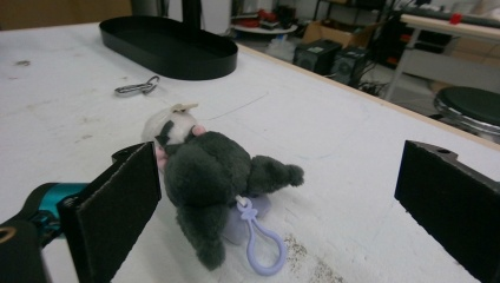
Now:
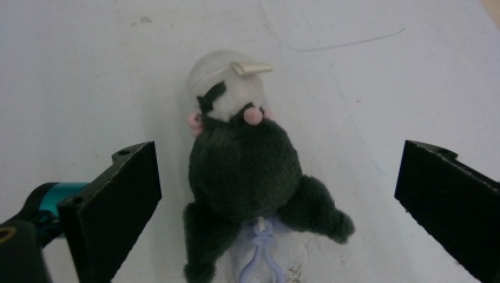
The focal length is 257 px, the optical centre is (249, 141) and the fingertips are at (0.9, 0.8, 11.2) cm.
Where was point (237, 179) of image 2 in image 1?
[207, 161]
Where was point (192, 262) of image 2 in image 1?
[202, 245]
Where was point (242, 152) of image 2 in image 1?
[202, 147]
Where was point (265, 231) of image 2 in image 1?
[247, 206]
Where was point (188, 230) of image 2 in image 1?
[187, 220]
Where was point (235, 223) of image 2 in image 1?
[221, 201]
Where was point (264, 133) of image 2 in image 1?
[211, 134]
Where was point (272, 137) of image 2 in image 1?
[218, 134]
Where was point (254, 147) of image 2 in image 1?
[209, 141]
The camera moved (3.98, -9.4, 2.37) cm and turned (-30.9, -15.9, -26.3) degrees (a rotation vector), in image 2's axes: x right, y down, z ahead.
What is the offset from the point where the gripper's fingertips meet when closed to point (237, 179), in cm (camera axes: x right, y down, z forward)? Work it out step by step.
In image 1: (207, 161)
Lens distortion: small
Corrected for the turn = (207, 161) rotated by (30.9, 15.9, 26.3) degrees = (307, 11)
Shift in y = 11 - 179 = -168 px
Pixels from centre = 11 - 141 = -130 px
Depth = (focal length * move down - pixels from centre * move ahead) / shift = (257 * (-9.4) - (-130) * 2.37) / (-168) = (-2415.8 - (-308.1)) / (-168) = -2107.7 / (-168) = 12.5 cm
Right of the camera = (x - centre x) * depth / focal length = (237 - 249) * 12.5 / 257 = -0.6 cm
Down from the camera = (y - centre y) * depth / focal length = (179 - 141) * 12.5 / 257 = 1.8 cm
From the fingertips = (right, down, depth) - fingertips = (-0.6, 1.8, 12.5) - (0.9, 0.8, 11.2) = (-1.5, 1.0, 1.3) cm
Between the fingers? maybe
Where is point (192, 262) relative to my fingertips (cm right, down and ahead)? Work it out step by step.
In image 1: (202, 245)
Lens distortion: small
Corrected for the turn = (202, 245) rotated by (30.9, 15.9, 26.3) degrees = (266, 91)
Shift in y = 91 - 262 = -171 px
Pixels from centre = 91 - 141 = -50 px
Depth = (focal length * move down - pixels from centre * move ahead) / shift = (257 * (-9.4) - (-50) * 2.37) / (-171) = (-2415.8 - (-118.5)) / (-171) = -2297.3 / (-171) = 13.4 cm
Right of the camera = (x - centre x) * depth / focal length = (192 - 249) * 13.4 / 257 = -3.0 cm
Down from the camera = (y - centre y) * depth / focal length = (262 - 141) * 13.4 / 257 = 6.3 cm
From the fingertips = (right, down, depth) - fingertips = (-3.0, 6.3, 13.4) - (0.9, 0.8, 11.2) = (-3.9, 5.5, 2.2) cm
Between the fingers? no
